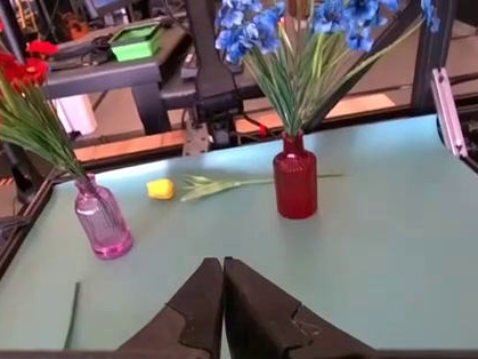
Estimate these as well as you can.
Which side should I shove the pink vase at [100, 217] from, left or right, so it slides out of the frame across the closer side edge?
[A] left
[B] right
-> [B] right
Suppose the camera faces due south. Is the yellow tulip-like flower at [161, 189] on the east or west side of the dark red vase at [293, 164]?
[A] west
[B] east
-> [B] east
If a robot sorting these two by position mixed up its rule and ordered them left-to-right instead of right-to-left, which comes first, the pink vase at [100, 217] or the dark red vase at [293, 164]?
[A] the dark red vase
[B] the pink vase
-> [B] the pink vase
